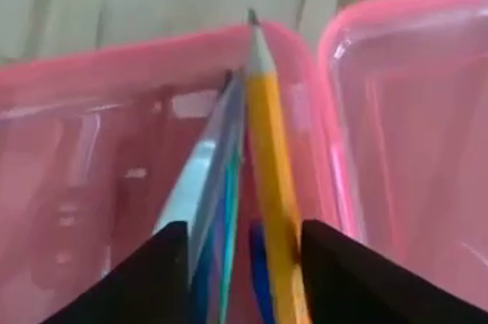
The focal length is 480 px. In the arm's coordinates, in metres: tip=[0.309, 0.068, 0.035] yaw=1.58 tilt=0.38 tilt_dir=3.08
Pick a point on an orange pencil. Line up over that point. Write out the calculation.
Orange pencil: pixel (273, 202)
Going straight down, the gripper lands at: (251, 239)
Error right in the image ≈ 0.004 m
Error up in the image ≈ 0.009 m
Image right, in the arm's axes = (cos(yaw), sin(yaw)) = (cos(1.58), sin(1.58)) = (-0.009, 1.000)
Image up, in the arm's axes = (-sin(yaw), cos(yaw)) = (-1.000, -0.009)
Move = error right × image right + error up × image up = 0.004 × (-0.009, 1.000) + 0.009 × (-1.000, -0.009) = (-0.009, 0.004) m
Goal = tip + move = (0.309, 0.068) + (-0.009, 0.004) = (0.300, 0.072) m
Length of the move = √((-0.009)² + 0.004²) = 0.010 m
Lined up already (within 0.02 m)? 0.010 < 0.02, so yes
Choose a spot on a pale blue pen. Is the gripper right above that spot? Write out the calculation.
Pale blue pen: pixel (208, 195)
Going straight down, the gripper lands at: (251, 239)
Error right in the image ≈ -0.010 m
Error up in the image ≈ 0.010 m
Image right, in the arm's axes = (cos(yaw), sin(yaw)) = (cos(1.58), sin(1.58)) = (-0.009, 1.000)
Image up, in the arm's axes = (-sin(yaw), cos(yaw)) = (-1.000, -0.009)
Move = error right × image right + error up × image up = -0.010 × (-0.009, 1.000) + 0.010 × (-1.000, -0.009) = (-0.010, -0.010) m
Goal = tip + move = (0.309, 0.068) + (-0.010, -0.010) = (0.299, 0.058) m
Length of the move = √((-0.010)² + (-0.010)²) = 0.014 m
Lined up (within 0.02 m)? 0.014 < 0.02, so yes
